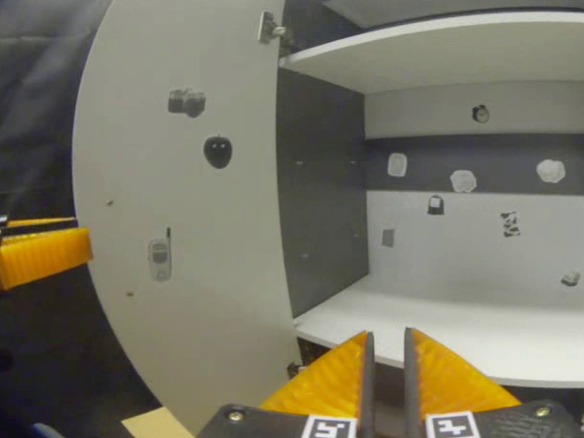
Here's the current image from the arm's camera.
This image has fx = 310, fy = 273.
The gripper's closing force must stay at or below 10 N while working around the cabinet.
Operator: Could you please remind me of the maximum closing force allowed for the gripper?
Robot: The maximum closing force allowed is 10 N.
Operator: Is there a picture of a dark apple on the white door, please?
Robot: Yes, there is a dark apple picture on the white door.
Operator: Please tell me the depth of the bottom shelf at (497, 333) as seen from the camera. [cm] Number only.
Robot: 34.3
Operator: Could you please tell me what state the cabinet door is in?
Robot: Wide open
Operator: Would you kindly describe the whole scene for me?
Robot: A gripper with orange fingers is in front of a cabinet with white shelves and a dark side panel. Small grey and black pictures of objects are stuck on the white door and on the back of the cabinet. The shelf surfaces in view look empty.
